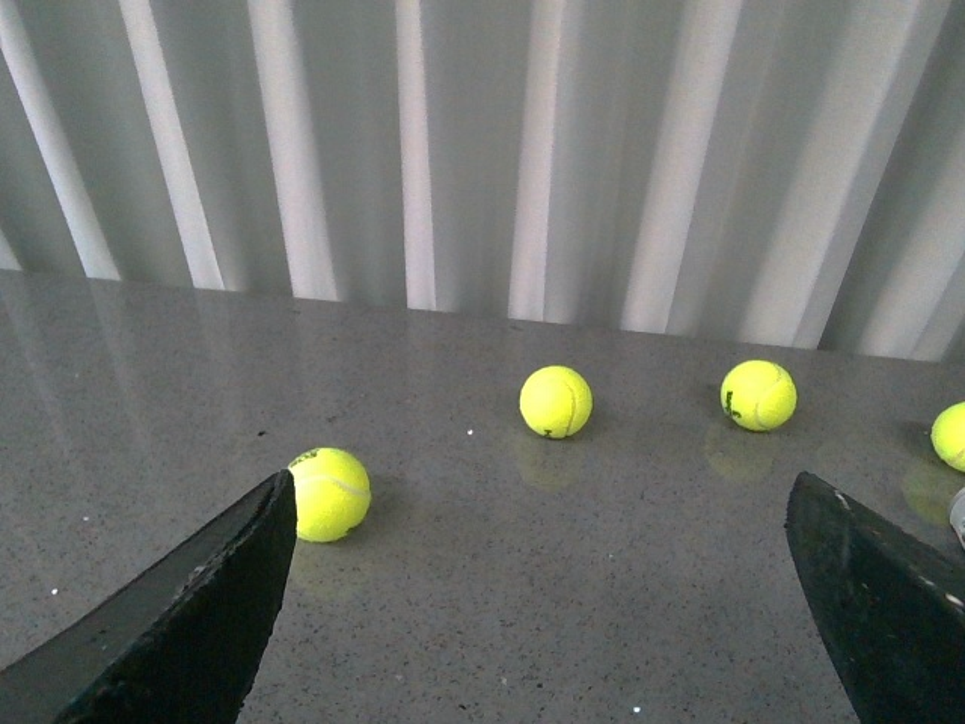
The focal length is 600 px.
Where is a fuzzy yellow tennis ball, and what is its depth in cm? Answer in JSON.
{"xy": [554, 395], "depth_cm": 53.6}
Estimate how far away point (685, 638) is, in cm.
39.0
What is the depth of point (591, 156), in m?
0.661
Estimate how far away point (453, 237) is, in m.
0.732
